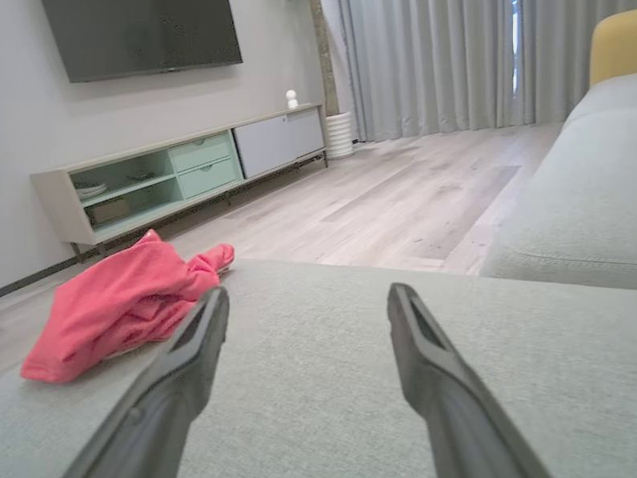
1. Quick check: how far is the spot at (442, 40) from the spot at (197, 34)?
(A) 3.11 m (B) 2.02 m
(B) 2.02 m
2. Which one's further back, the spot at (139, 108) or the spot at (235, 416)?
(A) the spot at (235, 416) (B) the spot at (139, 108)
(B) the spot at (139, 108)
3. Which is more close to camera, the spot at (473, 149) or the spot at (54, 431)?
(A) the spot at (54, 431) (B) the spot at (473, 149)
(A) the spot at (54, 431)
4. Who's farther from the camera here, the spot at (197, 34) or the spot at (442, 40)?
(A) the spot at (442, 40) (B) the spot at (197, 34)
(A) the spot at (442, 40)
